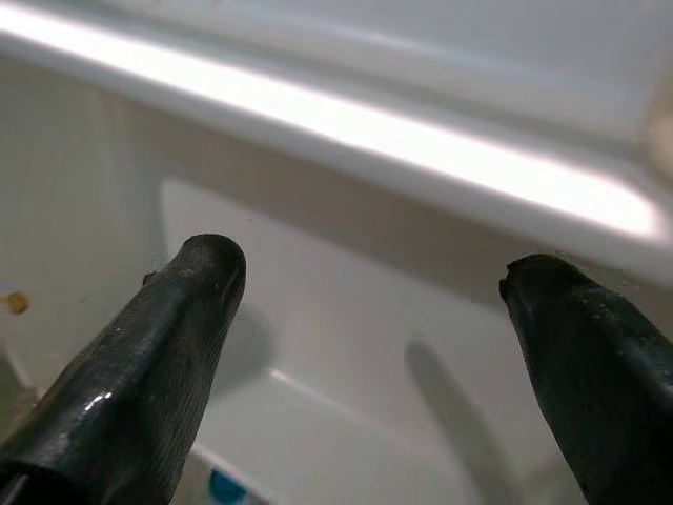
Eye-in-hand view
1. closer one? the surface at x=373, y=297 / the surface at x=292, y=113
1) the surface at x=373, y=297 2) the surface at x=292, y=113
2)
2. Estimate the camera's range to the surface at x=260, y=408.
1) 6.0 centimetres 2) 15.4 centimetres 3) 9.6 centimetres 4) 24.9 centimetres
4)
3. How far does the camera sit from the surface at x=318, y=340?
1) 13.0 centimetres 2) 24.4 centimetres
2)
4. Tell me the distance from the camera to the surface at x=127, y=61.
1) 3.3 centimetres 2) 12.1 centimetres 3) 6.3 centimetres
2)
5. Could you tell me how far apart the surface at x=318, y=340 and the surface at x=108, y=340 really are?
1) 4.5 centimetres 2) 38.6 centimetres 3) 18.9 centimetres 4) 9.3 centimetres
3)
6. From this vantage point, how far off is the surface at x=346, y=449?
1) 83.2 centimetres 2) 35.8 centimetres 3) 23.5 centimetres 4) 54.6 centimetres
3)
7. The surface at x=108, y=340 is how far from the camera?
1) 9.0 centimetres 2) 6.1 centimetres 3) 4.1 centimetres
2)
